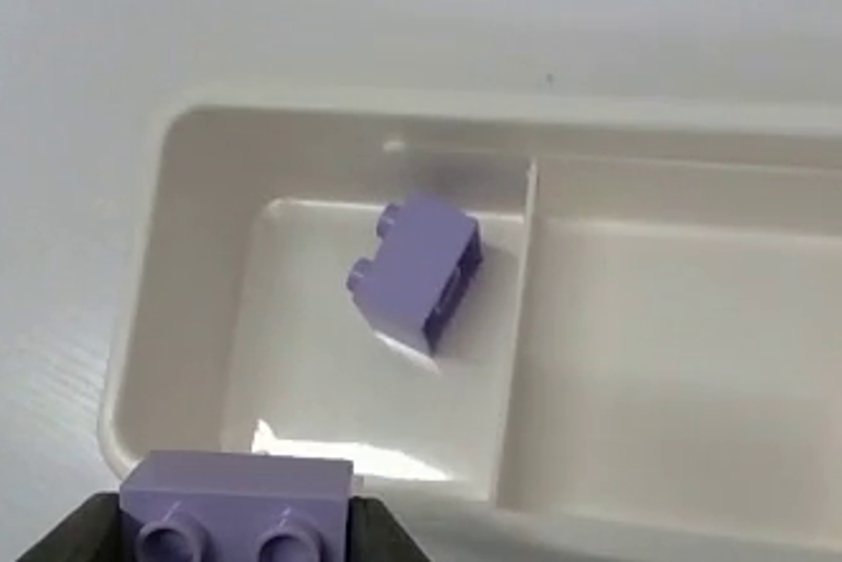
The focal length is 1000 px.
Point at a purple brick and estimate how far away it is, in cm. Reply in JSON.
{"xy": [232, 537], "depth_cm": 13.2}
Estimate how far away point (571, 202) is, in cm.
25.8
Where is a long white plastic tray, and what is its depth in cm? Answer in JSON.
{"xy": [756, 336], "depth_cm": 25.4}
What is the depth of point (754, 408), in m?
0.252
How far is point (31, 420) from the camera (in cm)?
30.3
